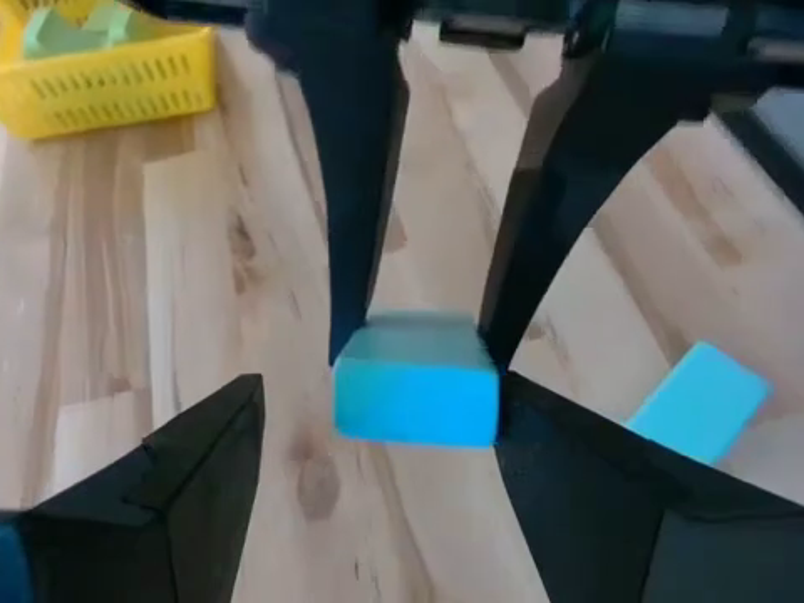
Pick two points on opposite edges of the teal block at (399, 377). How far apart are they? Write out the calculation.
True size ≈ 2.9 cm
Opposite edges: (334, 374), (498, 382)
Size in the image = √((498 − 334)² + (382 − 374)²) = 164 px
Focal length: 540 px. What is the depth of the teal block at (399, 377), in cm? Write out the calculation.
Depth = focal length × true size / size in the image = 540 × 2.9 / 164 = 9.5 cm
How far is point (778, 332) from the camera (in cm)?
23.1
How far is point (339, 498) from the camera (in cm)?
21.4
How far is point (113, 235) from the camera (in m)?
0.30
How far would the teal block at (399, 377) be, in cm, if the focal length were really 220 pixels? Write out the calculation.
Depth = focal length × true size / size in the image = 220 × 2.9 / 164 = 3.9 cm
